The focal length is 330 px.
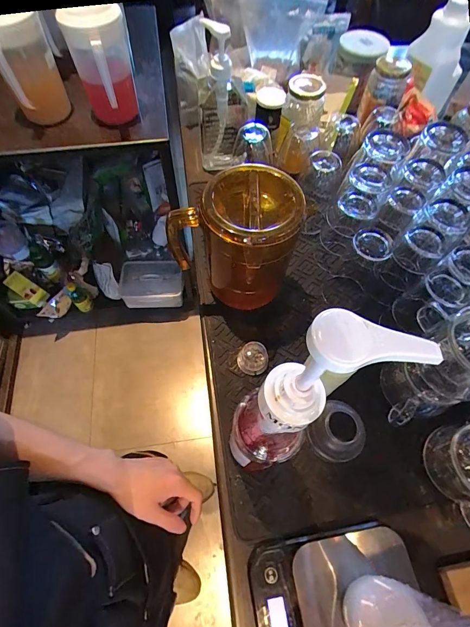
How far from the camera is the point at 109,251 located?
140.6 centimetres

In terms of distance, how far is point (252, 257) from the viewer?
1.470 feet

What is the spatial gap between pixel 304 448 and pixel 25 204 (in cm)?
140.6

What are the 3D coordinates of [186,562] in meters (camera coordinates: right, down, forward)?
(-0.160, 0.816, 1.095)

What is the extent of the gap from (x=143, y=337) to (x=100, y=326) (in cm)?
20.4

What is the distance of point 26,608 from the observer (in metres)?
0.233

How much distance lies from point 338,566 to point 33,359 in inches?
53.05

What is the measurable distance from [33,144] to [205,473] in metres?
1.158

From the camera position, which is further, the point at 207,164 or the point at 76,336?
the point at 76,336

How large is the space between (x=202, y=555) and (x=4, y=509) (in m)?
1.123

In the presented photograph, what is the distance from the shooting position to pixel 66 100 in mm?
758

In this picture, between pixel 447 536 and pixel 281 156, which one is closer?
pixel 447 536

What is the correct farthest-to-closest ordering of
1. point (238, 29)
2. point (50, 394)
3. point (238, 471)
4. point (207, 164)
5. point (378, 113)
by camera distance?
point (50, 394)
point (238, 29)
point (207, 164)
point (378, 113)
point (238, 471)

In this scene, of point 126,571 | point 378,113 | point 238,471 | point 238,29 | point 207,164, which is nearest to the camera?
point 126,571

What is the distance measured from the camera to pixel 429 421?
506 millimetres

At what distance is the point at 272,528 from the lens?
45.4 centimetres

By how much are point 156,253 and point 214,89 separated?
0.815 meters

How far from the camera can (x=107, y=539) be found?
38.3 cm

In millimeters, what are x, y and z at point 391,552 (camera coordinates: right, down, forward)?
(200, 305, 425)

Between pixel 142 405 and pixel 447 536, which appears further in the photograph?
pixel 142 405

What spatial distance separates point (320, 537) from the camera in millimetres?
429

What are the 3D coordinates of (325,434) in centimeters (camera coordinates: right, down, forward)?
(13.3, 17.6, 48.6)

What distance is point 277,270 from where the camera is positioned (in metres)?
0.554
